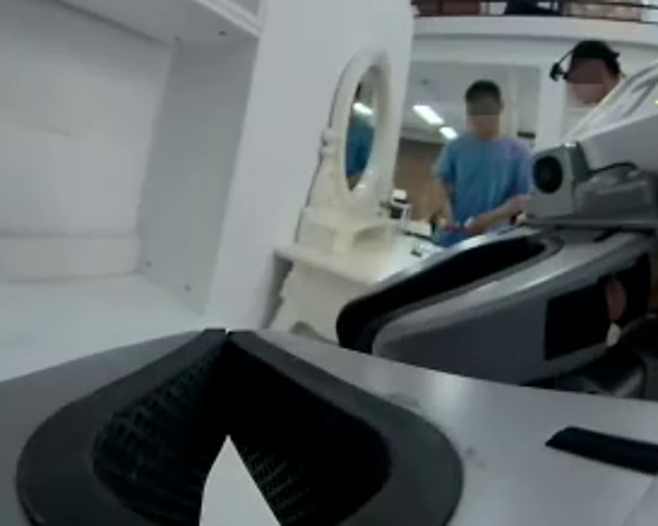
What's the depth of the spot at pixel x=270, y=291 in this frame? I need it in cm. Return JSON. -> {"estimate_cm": 128.8}
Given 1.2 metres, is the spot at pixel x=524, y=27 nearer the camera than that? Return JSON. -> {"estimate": false}
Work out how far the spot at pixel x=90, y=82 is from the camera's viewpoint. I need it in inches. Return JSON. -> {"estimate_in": 19.1}
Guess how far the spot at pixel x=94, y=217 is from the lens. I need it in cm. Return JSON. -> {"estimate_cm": 59.9}
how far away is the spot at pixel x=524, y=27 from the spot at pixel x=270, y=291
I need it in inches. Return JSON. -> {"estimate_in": 134.8}
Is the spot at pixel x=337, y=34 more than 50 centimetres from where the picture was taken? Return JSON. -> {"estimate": true}
